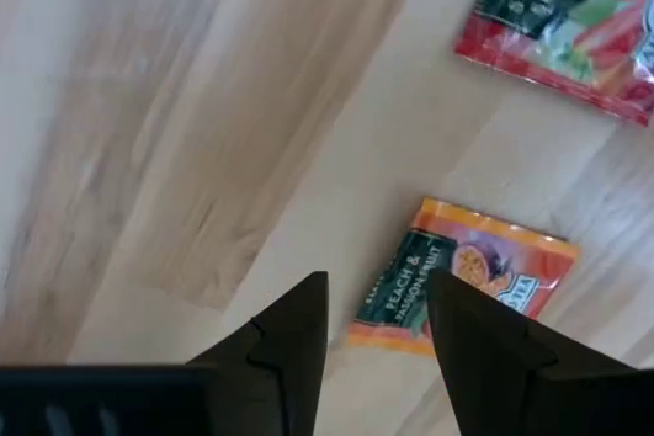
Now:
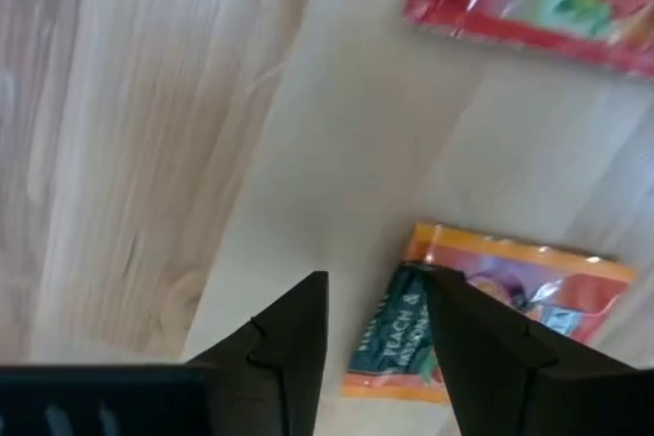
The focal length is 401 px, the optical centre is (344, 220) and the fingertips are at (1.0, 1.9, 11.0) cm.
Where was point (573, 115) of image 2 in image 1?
[559, 135]
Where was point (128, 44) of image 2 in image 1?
[244, 47]
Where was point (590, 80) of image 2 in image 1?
[574, 112]
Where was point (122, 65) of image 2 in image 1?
[235, 63]
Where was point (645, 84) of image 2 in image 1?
[610, 119]
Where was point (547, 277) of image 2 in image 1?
[516, 250]
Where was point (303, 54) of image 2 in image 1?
[376, 71]
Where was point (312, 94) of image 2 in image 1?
[376, 102]
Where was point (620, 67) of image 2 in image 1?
[595, 105]
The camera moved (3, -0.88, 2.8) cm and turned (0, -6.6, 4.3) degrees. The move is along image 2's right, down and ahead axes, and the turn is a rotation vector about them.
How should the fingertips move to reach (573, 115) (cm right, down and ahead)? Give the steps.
Match in image 1: (559, 135)
Lens distortion: small
Without the rotation = (559, 135) rotated by (0, 6.6, -4.3) degrees = (615, 110)
Disparity in x = 615 - 573 = 42 px
Pixels from centre = 615 - 344 = 271 px
Depth = (focal length * move right - pixels from centre * move ahead) / disparity = (401 * 3 - 271 * 2.8) / 42 = (1203 - 758.8) / 42 = 444.2 / 42 = 10.6 cm
Right of the camera = (x - centre x) * depth / focal length = (573 - 344) * 10.6 / 401 = 6.1 cm
Down from the camera = (y - centre y) * depth / focal length = (115 - 220) * 10.6 / 401 = -2.8 cm
Offset = (right, down, depth) - fingertips = (6.1, -2.8, 10.6) - (1.0, 1.9, 11.0) = (5.1, -4.7, -0.4) cm
Between the fingers? no
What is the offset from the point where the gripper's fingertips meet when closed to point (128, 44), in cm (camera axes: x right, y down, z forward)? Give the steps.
Match in image 1: (244, 47)
Lens distortion: small
Without the rotation = (244, 47) rotated by (0, 6.6, -4.3) degrees = (280, 57)
Disparity in x = 280 - 128 = 152 px
Pixels from centre = 280 - 344 = -64 px
Depth = (focal length * move right - pixels from centre * move ahead) / disparity = (401 * 3 - (-64) * 2.8) / 152 = (1203 - (-179.2)) / 152 = 1382.2 / 152 = 9.1 cm
Right of the camera = (x - centre x) * depth / focal length = (128 - 344) * 9.1 / 401 = -4.9 cm
Down from the camera = (y - centre y) * depth / focal length = (44 - 220) * 9.1 / 401 = -4.0 cm
Offset = (right, down, depth) - fingertips = (-4.9, -4.0, 9.1) - (1.0, 1.9, 11.0) = (-5.9, -5.9, -1.9) cm
Between the fingers? no
